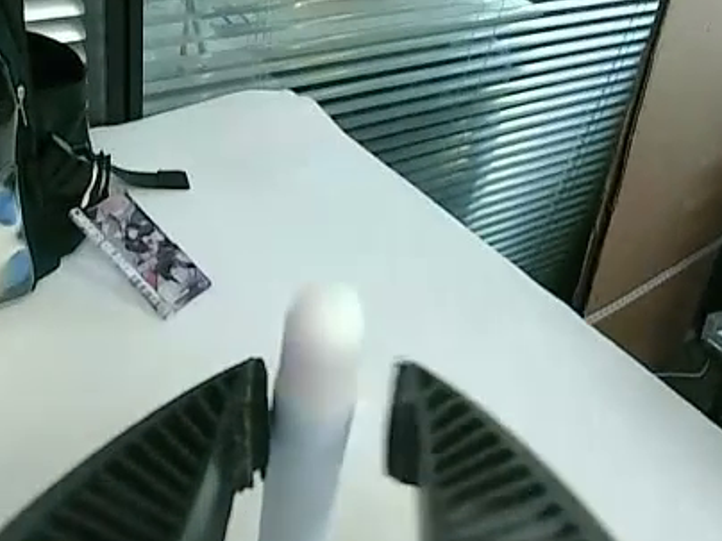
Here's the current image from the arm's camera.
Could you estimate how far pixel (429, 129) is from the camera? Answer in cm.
101.2
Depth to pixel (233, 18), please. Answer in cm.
75.9
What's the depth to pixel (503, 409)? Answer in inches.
20.5
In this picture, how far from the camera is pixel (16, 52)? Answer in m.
0.458
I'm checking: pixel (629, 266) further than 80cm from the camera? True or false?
true
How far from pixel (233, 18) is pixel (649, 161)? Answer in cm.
61.9
